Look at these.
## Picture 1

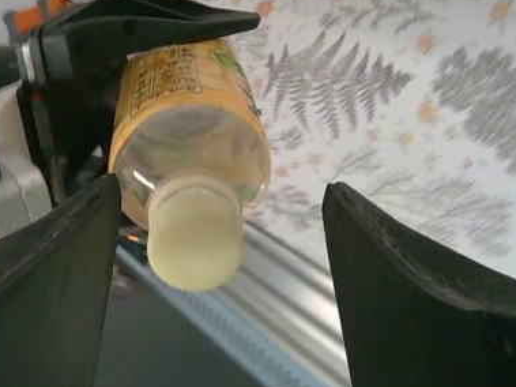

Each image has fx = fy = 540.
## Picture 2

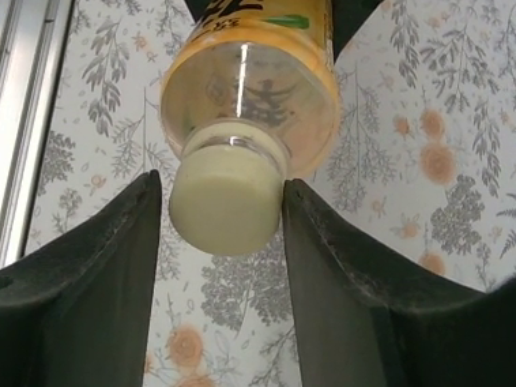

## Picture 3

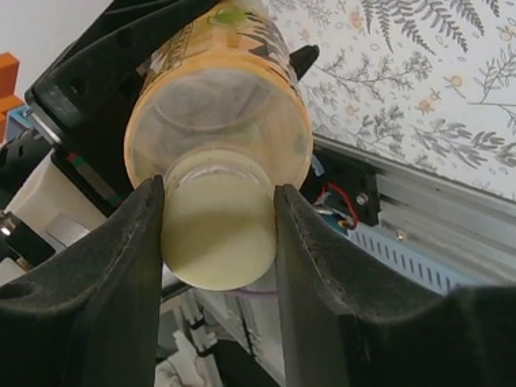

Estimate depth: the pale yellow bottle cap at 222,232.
It's about 0.133 metres away.
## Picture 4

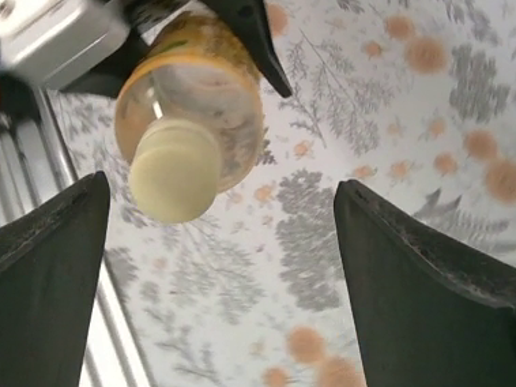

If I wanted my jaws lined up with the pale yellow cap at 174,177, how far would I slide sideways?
From here, 0.015 metres left.
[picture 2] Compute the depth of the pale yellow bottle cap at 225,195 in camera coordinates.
The pale yellow bottle cap at 225,195 sits about 0.137 metres away.
